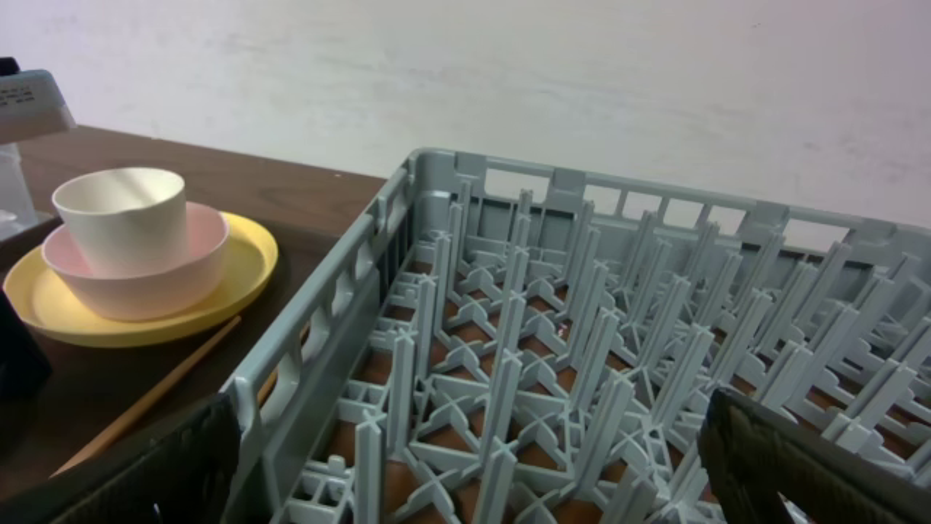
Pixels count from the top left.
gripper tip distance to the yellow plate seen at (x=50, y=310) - 379 millimeters
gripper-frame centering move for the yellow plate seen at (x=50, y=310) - left: 295 millimeters, then down: 101 millimeters
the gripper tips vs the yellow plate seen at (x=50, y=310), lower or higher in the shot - lower
